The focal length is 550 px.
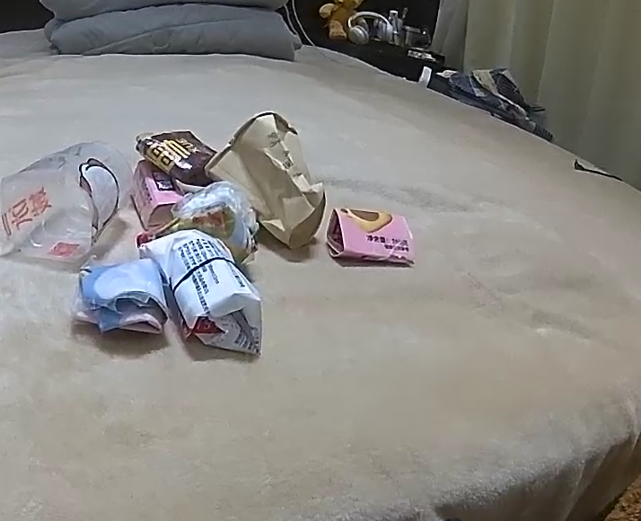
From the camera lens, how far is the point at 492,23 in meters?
2.031

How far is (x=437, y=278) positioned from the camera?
16.36 inches

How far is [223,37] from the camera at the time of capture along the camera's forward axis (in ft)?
4.575

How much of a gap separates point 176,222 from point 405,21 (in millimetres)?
2346

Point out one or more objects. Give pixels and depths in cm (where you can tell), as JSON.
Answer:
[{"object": "white printed wrapper", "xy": [211, 304], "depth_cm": 26.5}, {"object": "clear plastic cup", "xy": [58, 210]}, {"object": "brown paper bag", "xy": [278, 179], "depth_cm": 38.5}, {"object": "pink packet", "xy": [373, 234], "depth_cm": 40.9}, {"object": "dark snack bag", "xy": [175, 154], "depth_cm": 39.3}, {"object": "blue-white wrapper", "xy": [117, 304], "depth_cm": 26.1}]

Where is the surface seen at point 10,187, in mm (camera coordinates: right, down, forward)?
(-190, -54, 309)

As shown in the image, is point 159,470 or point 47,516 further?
point 159,470

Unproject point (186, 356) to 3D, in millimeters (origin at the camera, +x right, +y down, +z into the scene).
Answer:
(-67, 47, 269)

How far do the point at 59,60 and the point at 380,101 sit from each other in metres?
0.709

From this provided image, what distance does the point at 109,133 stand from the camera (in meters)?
0.572

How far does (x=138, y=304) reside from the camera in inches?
10.35

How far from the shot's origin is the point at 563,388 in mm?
347

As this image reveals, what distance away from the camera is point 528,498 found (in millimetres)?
295

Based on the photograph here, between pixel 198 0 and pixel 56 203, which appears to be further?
pixel 198 0

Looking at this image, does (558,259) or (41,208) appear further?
(558,259)

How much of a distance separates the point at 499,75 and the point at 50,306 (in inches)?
73.71

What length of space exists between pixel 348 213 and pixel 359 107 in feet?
1.759

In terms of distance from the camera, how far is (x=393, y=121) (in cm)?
85.4
